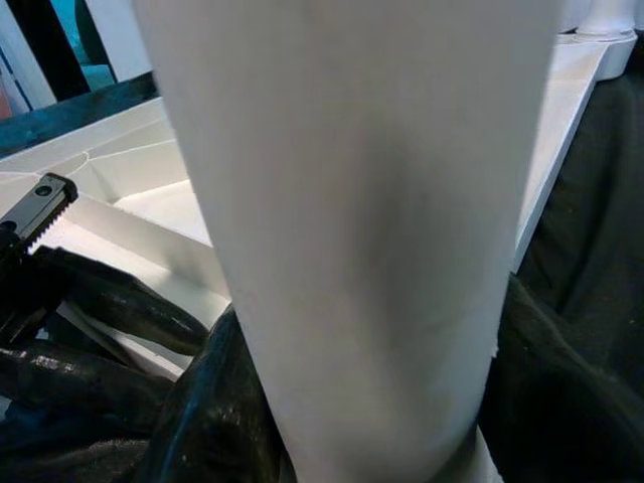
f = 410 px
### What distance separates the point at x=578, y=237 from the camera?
Looks like 22.0 centimetres.

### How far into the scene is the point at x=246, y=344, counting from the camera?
About 6.4 centimetres.

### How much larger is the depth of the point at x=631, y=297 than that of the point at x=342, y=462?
The gap is 13.4 centimetres.

